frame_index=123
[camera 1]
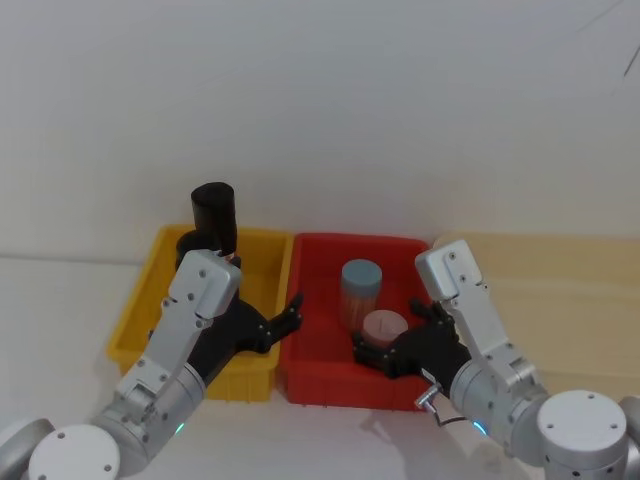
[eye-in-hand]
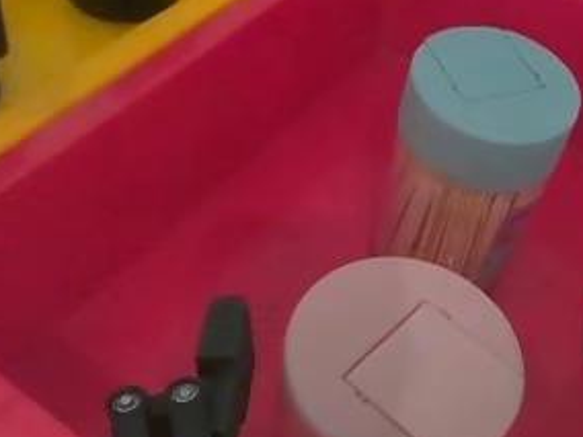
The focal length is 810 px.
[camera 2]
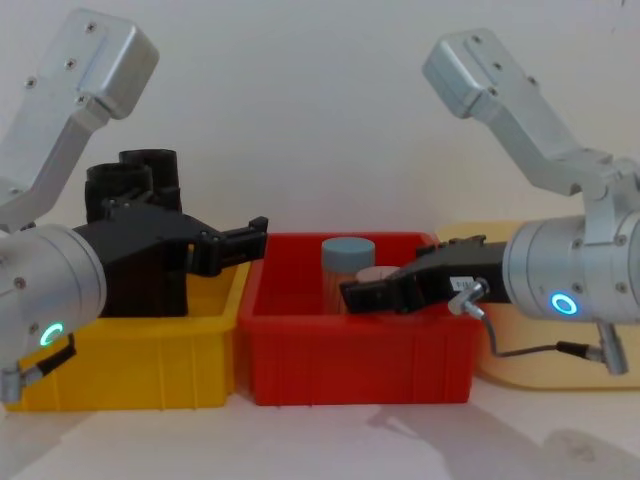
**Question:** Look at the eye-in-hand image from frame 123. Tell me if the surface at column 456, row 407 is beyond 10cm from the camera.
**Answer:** Yes.

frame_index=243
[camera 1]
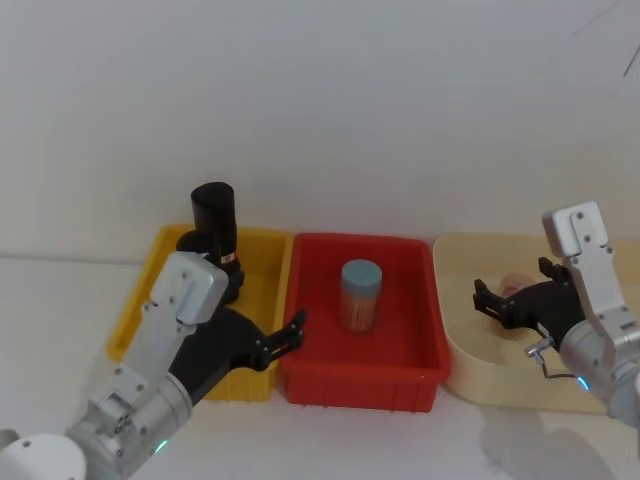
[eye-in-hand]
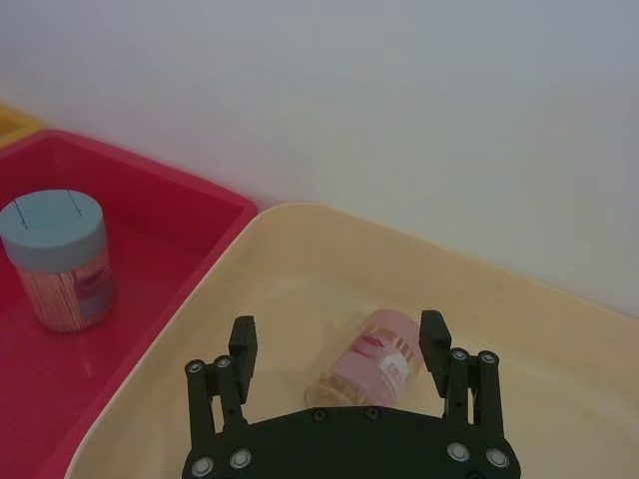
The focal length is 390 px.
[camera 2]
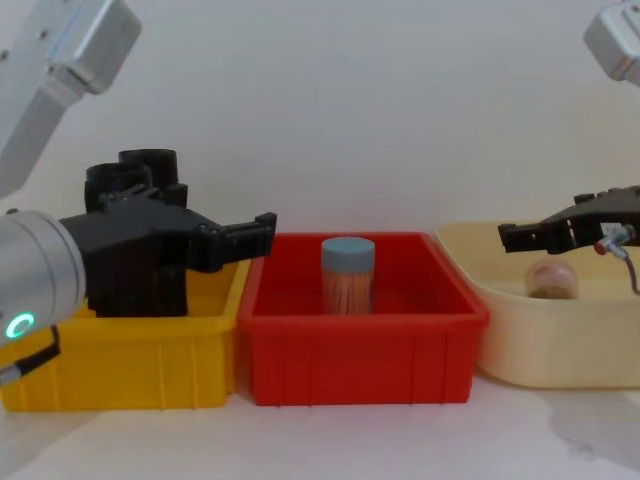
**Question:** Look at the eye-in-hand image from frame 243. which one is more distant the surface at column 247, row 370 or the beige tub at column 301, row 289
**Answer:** The beige tub at column 301, row 289.

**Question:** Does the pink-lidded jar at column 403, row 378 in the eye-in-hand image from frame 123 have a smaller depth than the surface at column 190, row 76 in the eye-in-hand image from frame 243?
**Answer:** Yes.

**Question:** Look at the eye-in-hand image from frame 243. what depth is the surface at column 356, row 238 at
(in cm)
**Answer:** 29cm.

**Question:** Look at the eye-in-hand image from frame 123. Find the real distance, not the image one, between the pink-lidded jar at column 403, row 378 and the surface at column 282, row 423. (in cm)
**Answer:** 3cm.

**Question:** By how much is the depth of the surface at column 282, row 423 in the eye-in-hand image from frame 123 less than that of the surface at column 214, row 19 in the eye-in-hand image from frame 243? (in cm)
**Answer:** 7cm.

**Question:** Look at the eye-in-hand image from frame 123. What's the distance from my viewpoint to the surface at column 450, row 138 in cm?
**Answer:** 21cm.

